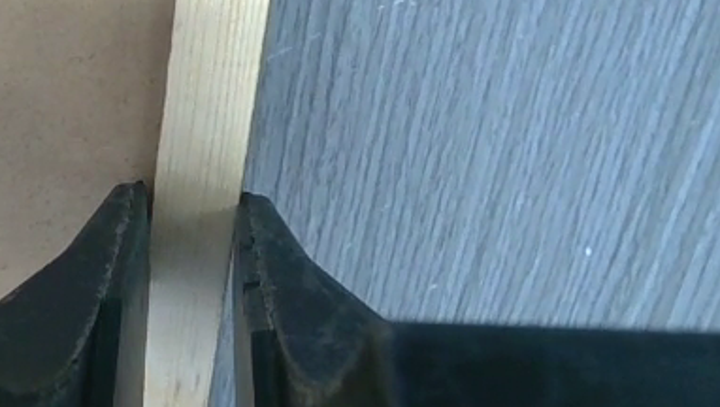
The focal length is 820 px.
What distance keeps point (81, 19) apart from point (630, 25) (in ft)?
0.406

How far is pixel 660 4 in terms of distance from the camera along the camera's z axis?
195 millimetres

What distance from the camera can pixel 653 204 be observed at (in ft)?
0.717

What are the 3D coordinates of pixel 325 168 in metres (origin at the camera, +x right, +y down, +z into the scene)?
(-0.009, -0.009, 0.201)

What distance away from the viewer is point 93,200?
7.26 inches

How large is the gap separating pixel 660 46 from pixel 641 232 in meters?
0.048

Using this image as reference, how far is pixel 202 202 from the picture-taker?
14.2cm

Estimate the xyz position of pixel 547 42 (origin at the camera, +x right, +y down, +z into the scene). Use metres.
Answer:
(0.042, -0.037, 0.196)

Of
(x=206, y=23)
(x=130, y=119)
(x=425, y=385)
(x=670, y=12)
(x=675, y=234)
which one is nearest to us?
(x=425, y=385)

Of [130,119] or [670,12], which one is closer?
[130,119]

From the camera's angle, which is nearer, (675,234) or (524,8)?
(524,8)

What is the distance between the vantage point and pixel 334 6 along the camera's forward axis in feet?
0.603

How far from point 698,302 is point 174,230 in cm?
14.9

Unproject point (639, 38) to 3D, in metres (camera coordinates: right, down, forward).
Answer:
(0.063, -0.038, 0.198)

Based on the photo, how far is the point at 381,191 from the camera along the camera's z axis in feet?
0.676

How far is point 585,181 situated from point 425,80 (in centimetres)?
4.9

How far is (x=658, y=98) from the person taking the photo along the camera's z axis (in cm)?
20.6

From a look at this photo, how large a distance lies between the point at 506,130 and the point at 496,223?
0.025 meters

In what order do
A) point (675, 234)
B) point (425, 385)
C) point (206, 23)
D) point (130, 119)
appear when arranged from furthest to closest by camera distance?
point (675, 234), point (130, 119), point (206, 23), point (425, 385)

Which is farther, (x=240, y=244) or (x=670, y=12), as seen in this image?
(x=670, y=12)

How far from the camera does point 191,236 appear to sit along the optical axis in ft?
0.476

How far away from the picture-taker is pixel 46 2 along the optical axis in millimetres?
160

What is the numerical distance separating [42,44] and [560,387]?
154 millimetres
